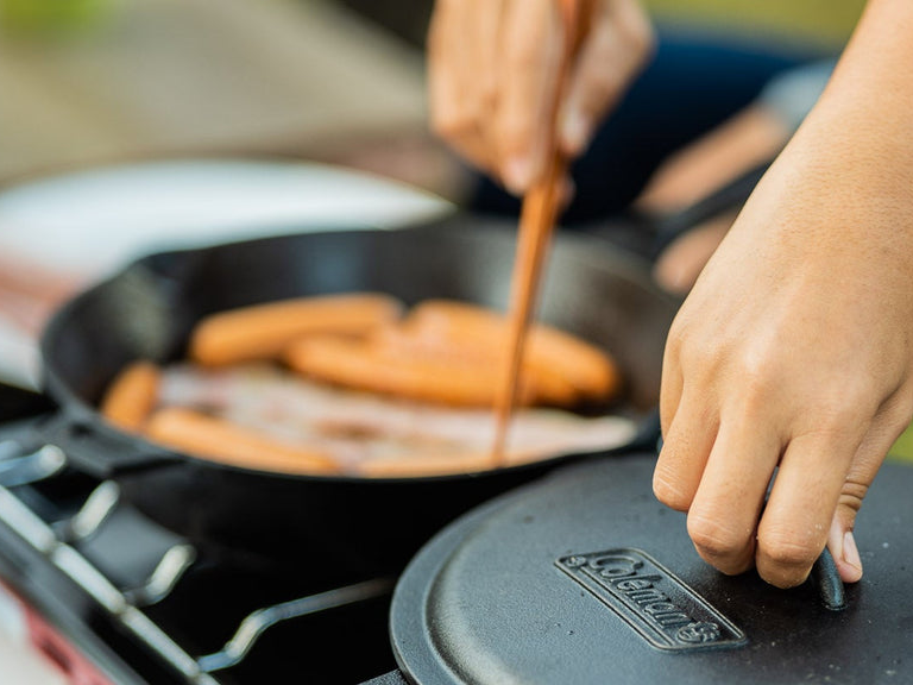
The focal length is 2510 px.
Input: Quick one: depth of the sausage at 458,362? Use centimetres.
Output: 102.3 cm.
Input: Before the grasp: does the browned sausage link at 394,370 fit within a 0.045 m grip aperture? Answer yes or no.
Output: Yes.
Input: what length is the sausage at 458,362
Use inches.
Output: 5.3 in.
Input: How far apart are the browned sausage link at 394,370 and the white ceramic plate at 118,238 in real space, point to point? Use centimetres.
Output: 30.8 cm.
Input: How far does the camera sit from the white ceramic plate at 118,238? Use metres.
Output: 1.263 m.
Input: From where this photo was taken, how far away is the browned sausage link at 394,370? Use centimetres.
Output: 101.6 cm.
